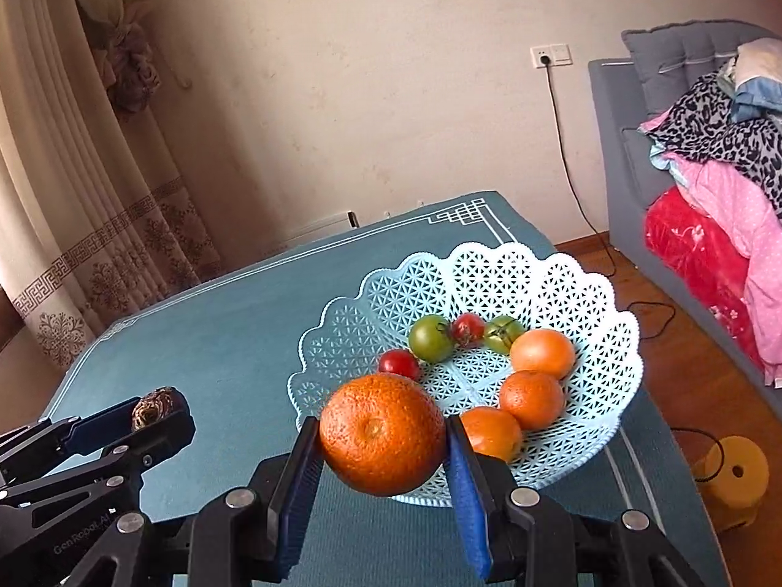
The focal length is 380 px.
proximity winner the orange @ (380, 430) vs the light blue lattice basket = The orange
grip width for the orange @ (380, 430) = 35 mm
